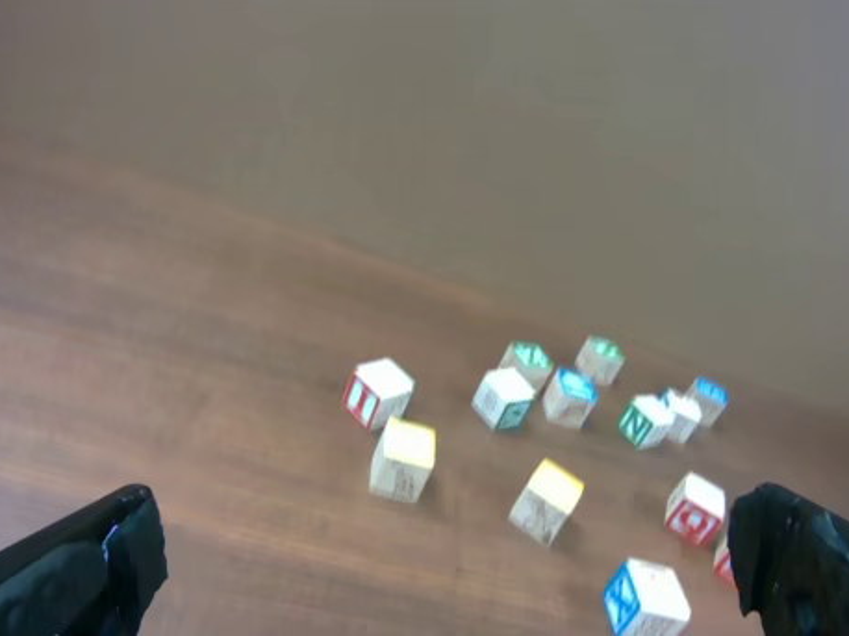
the pale cube located at [405, 453] breadth:
1.3 inches
the red-edged cube located at [697, 505] distance to camera:
16.2 inches
the blue-faced cube located at [647, 607] observed depth:
12.3 inches
est. distance the pale cube located at [405, 453] to the red-edged cube located at [697, 505]:
8.3 inches
